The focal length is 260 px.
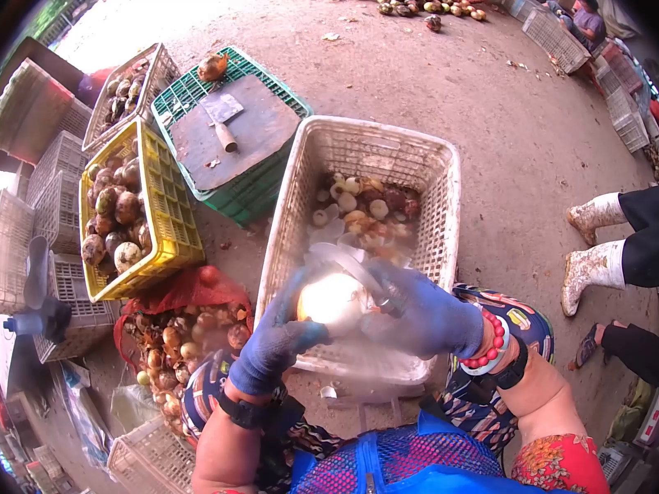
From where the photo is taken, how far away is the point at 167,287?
0.76 meters

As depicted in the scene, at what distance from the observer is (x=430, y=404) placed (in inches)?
13.28

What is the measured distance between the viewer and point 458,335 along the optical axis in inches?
7.70

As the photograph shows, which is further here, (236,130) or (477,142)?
(477,142)

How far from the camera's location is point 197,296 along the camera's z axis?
653 millimetres

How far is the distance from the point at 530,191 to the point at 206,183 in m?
1.12

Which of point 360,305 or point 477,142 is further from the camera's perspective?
point 477,142

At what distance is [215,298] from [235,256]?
0.16 meters

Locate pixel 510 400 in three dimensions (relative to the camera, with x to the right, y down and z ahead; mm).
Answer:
(233, 191, 217)

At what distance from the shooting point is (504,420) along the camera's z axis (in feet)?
0.80

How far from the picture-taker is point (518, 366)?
0.640ft

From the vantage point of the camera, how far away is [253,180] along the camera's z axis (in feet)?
1.98

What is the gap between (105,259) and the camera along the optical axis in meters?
0.58

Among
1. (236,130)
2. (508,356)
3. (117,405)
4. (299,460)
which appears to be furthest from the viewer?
(117,405)

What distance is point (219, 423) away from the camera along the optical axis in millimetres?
226

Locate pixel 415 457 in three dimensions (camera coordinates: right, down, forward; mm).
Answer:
(94, 228, 193)

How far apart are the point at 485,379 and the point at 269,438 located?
0.994 ft

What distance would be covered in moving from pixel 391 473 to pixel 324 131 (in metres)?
0.63

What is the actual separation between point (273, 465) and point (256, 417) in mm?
124

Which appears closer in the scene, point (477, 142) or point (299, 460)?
point (299, 460)

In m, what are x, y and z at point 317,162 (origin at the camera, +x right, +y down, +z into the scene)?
(-0.034, -0.234, 0.675)

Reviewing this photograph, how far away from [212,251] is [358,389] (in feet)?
2.12

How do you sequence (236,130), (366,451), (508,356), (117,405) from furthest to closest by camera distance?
(117,405), (236,130), (366,451), (508,356)
